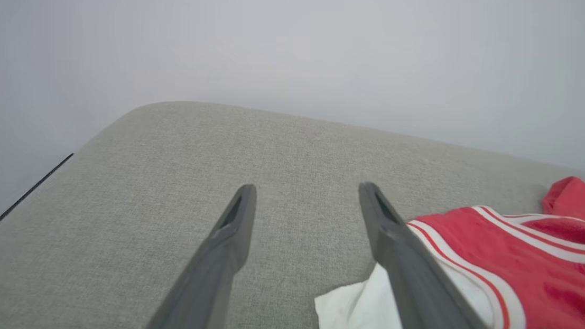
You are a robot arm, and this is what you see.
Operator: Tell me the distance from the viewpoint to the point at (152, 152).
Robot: 0.301 m
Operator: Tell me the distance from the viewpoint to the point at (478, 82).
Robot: 0.443 m
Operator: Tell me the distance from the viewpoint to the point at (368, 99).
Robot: 0.486 m
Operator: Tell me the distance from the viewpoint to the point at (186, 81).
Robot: 0.501 m
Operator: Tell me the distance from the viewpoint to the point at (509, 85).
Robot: 0.441 m
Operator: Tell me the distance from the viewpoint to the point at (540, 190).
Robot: 0.276 m
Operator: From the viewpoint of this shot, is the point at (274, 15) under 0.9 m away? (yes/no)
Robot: Yes
